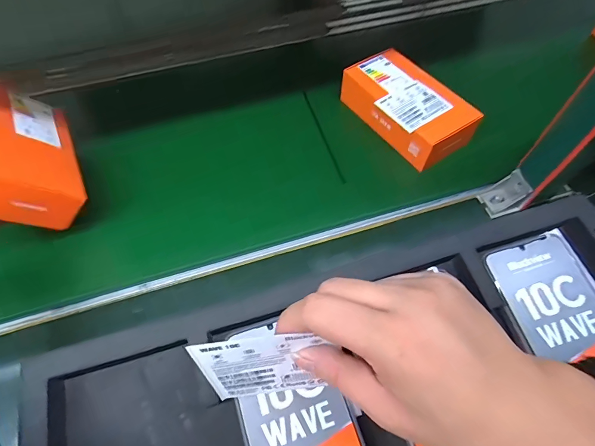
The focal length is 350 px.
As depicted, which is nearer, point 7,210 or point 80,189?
point 7,210

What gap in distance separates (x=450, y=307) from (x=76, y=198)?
420mm

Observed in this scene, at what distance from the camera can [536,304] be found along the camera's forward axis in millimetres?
286

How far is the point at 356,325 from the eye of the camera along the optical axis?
158 millimetres

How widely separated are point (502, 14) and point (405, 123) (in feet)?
2.775

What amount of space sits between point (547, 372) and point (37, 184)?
476mm

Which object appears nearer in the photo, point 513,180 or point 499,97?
point 513,180

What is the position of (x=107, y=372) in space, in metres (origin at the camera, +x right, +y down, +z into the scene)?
(-0.150, 0.118, 0.278)

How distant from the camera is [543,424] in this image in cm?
14.7

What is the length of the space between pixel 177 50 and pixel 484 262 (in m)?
0.689

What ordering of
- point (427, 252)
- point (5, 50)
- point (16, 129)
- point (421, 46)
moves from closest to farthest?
point (427, 252)
point (16, 129)
point (5, 50)
point (421, 46)

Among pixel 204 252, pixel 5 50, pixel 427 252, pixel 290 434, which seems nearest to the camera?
pixel 290 434

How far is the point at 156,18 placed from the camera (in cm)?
118.1

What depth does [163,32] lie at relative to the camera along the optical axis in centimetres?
120.8

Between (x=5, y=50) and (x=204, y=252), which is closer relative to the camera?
(x=204, y=252)

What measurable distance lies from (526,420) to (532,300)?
6.78 inches

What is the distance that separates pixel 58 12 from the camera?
41.20 inches

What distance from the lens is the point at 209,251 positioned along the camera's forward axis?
1.909 ft

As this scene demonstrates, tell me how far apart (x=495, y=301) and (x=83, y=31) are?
1.342 metres

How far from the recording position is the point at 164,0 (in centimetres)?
115.2

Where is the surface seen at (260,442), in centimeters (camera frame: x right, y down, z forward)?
(-2.6, 15.4, 24.6)

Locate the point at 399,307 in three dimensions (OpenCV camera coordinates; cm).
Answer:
(4.6, 3.9, 15.9)

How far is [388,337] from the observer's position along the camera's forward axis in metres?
0.152
